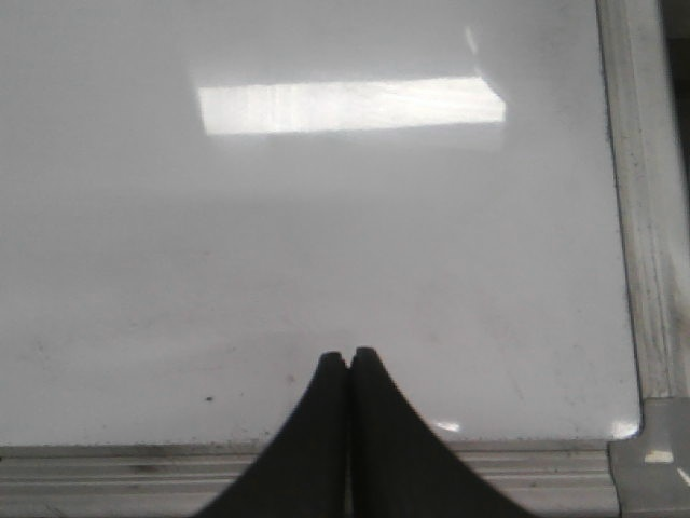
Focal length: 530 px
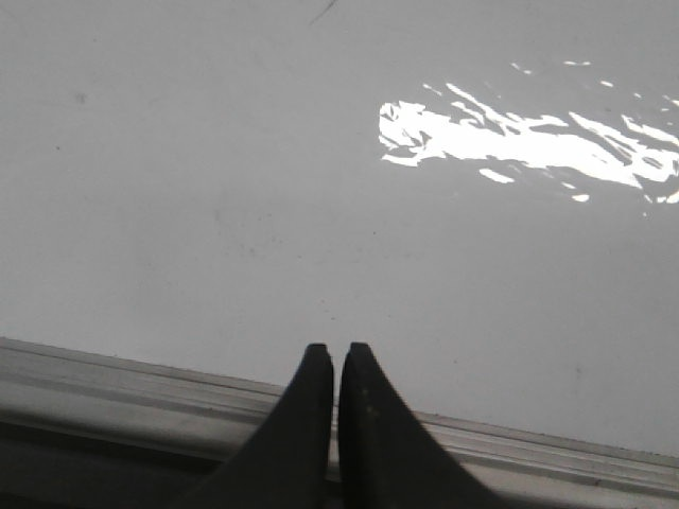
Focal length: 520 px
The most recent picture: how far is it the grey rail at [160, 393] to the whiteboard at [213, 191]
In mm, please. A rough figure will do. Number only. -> 66
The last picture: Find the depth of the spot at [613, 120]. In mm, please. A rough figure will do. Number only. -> 182
